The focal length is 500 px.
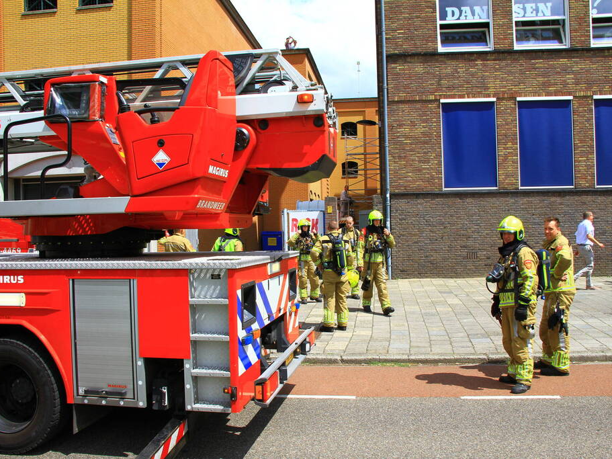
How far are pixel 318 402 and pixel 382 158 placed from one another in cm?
1056

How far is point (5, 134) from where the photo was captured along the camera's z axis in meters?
4.20

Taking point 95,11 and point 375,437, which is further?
point 95,11

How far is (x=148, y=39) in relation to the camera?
1475cm

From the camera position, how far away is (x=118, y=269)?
390cm

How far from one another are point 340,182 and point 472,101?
20.0 m

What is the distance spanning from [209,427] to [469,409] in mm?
2585

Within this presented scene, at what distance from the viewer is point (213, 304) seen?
3722 millimetres

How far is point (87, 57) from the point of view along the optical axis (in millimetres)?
15136

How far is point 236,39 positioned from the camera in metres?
22.9

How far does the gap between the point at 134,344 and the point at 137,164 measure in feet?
4.75

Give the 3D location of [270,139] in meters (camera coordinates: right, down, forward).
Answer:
(-0.32, -0.82, 4.55)

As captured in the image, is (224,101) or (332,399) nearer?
(224,101)

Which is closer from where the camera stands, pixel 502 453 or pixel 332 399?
pixel 502 453

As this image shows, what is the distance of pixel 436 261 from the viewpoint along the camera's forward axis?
14333 mm

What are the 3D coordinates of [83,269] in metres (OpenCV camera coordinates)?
(-1.73, 0.31, 3.95)

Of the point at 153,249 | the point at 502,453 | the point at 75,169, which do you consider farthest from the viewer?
the point at 153,249

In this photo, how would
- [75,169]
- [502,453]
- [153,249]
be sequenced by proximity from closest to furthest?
[502,453] < [75,169] < [153,249]

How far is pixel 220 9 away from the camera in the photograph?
20.5 m

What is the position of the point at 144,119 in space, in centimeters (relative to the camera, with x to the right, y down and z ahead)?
(-137, -93, 428)

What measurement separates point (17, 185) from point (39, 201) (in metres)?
11.2

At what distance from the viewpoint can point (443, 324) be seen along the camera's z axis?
8.69 meters

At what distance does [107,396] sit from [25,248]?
8.55 metres
